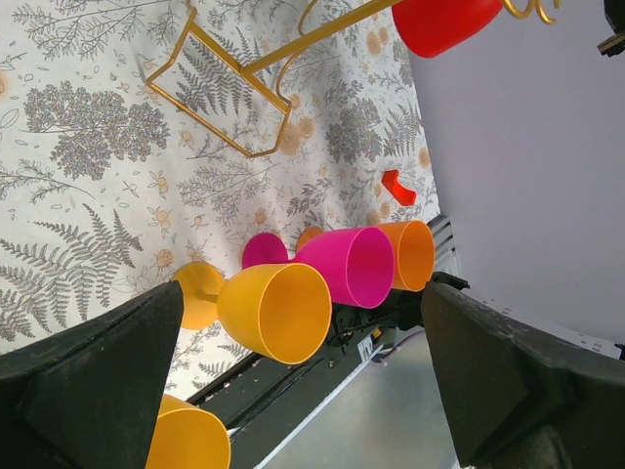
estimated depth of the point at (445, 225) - 35.2 inches
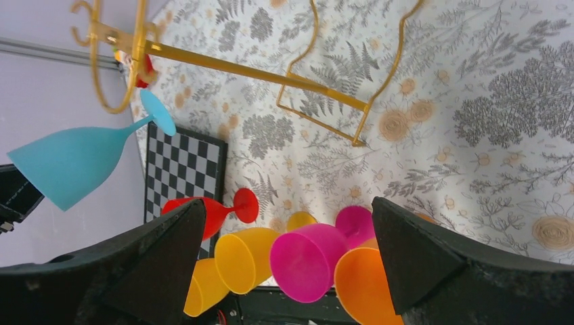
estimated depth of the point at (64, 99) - 32.9 inches
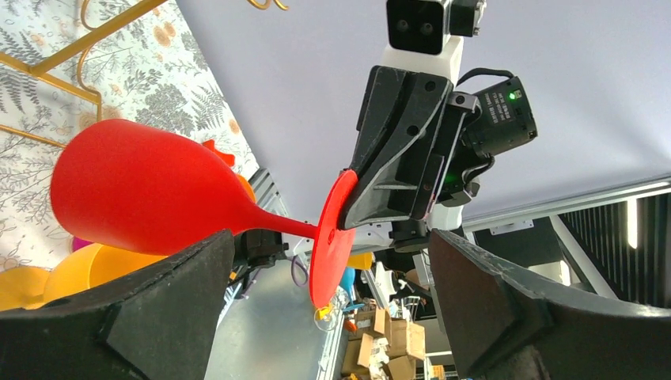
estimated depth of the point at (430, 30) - 9.2 inches
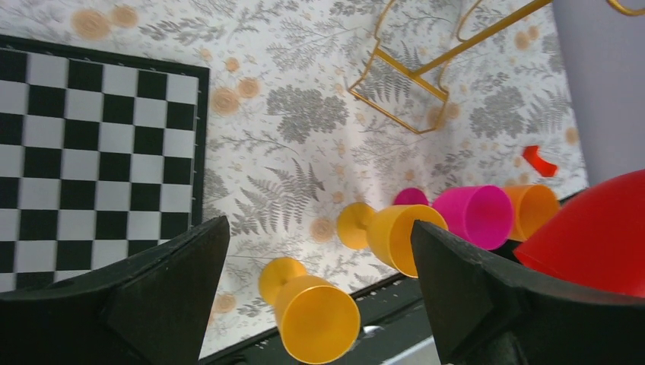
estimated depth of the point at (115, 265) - 3.6 inches
